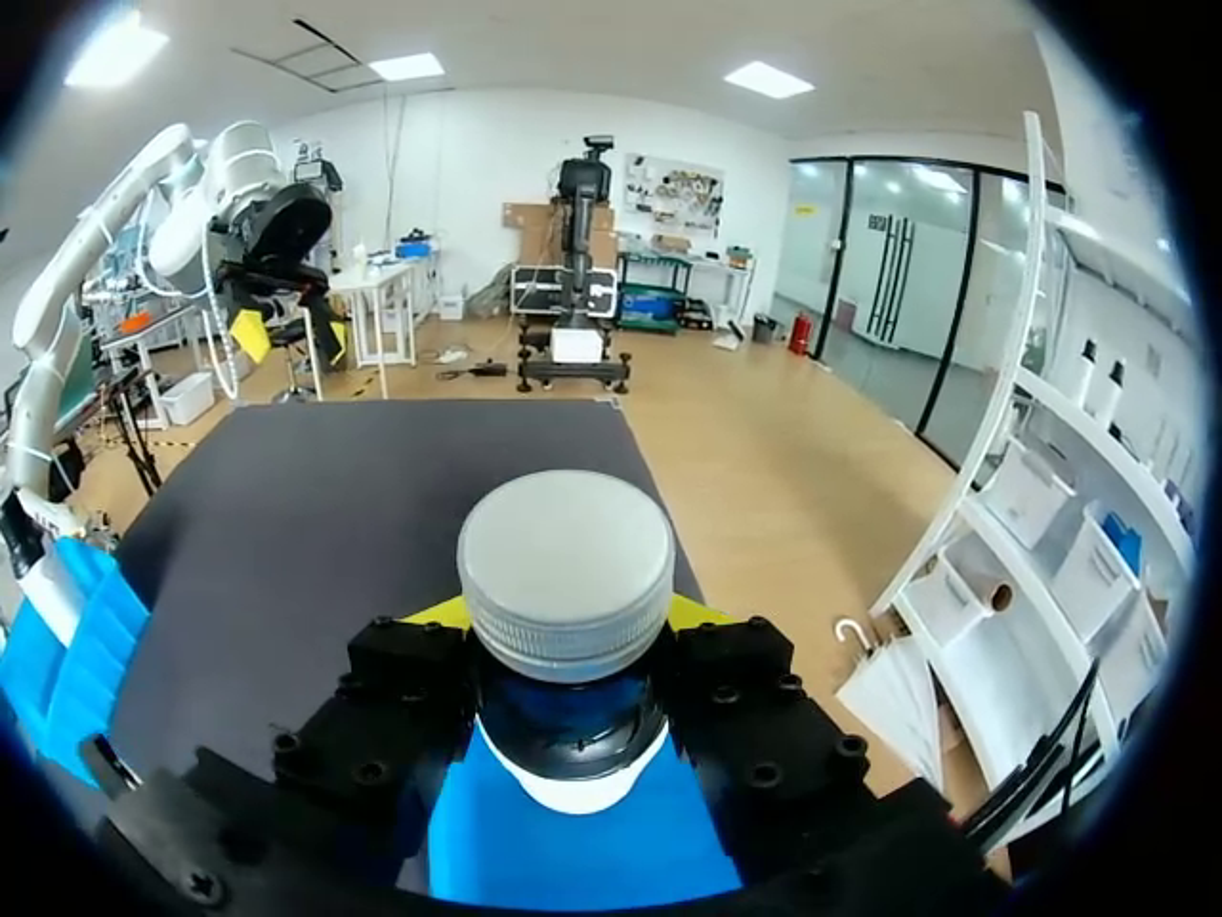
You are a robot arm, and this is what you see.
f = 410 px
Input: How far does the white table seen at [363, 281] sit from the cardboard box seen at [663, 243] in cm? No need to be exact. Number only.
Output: 321
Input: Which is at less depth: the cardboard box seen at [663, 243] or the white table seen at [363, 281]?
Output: white table
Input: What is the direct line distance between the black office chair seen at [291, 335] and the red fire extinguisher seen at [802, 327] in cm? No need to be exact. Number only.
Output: 444
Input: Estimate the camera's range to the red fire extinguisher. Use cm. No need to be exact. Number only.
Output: 365
